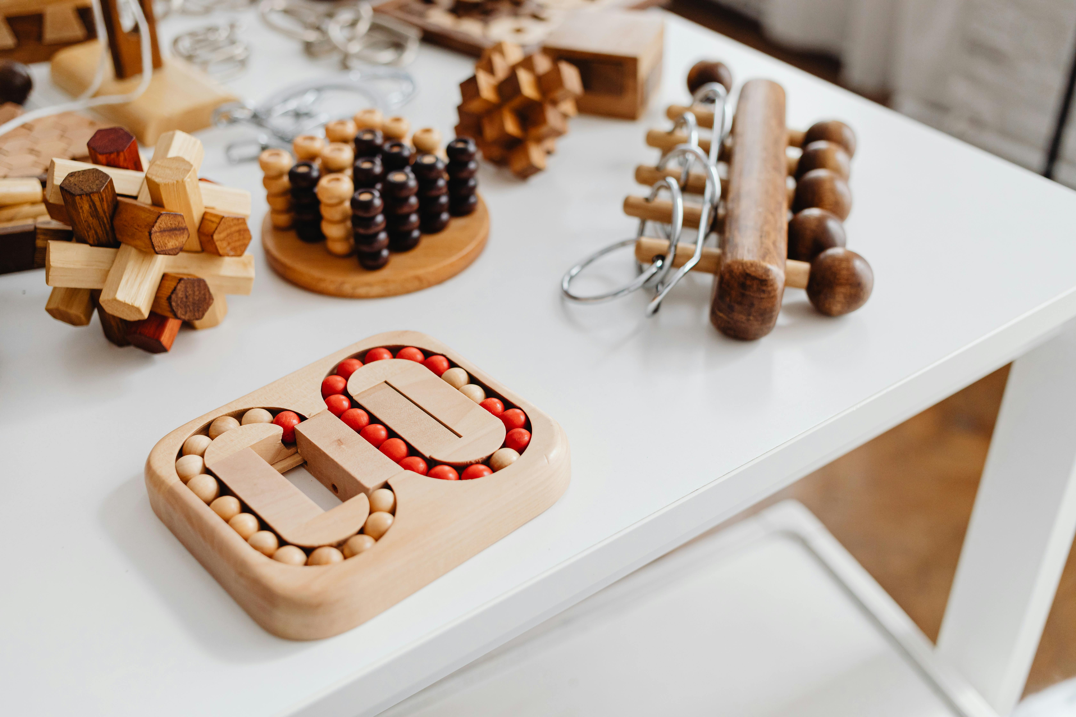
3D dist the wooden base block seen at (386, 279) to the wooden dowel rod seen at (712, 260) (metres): 0.132
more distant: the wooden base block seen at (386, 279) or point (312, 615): wooden base block seen at (386, 279)
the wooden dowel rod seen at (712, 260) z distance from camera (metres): 0.510
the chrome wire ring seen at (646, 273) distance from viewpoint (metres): 0.521
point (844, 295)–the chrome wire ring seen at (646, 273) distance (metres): 0.078
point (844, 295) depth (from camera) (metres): 0.502
